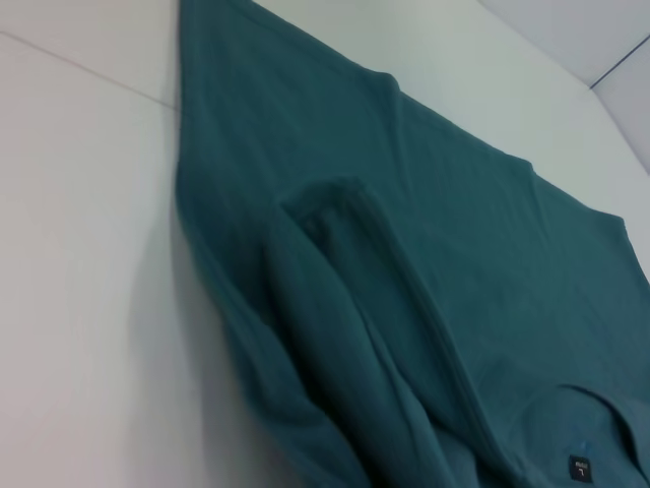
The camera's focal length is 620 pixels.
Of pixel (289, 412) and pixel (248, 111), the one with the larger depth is pixel (248, 111).
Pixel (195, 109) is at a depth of 33.4 centimetres.
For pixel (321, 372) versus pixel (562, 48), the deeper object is pixel (562, 48).
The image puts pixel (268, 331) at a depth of 26.5 centimetres.
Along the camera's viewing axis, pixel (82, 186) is 25.8 centimetres out.
